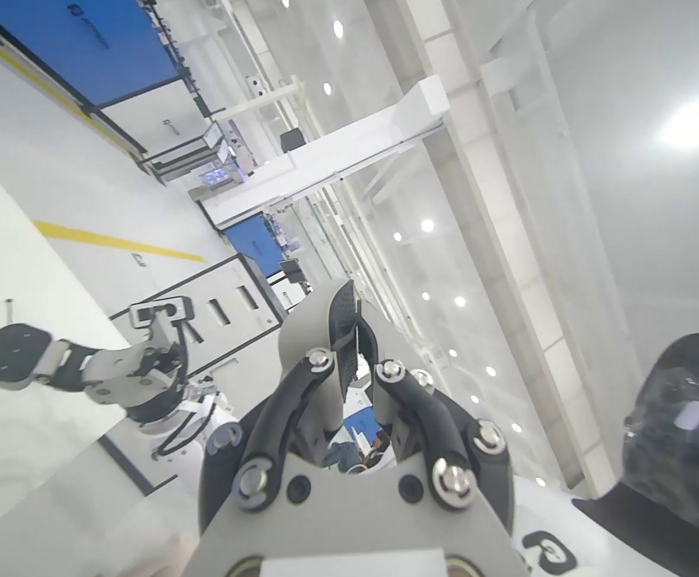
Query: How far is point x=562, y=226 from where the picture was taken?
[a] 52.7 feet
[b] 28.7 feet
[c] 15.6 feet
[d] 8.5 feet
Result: d
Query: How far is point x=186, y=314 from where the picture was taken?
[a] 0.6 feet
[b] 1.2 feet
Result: b
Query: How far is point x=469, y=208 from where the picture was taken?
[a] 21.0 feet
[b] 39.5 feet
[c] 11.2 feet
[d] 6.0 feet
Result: c
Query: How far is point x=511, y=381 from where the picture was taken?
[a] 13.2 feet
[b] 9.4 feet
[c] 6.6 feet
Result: a
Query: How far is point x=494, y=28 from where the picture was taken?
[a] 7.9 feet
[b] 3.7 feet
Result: a
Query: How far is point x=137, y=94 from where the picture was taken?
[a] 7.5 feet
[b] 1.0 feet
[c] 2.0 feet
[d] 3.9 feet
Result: a
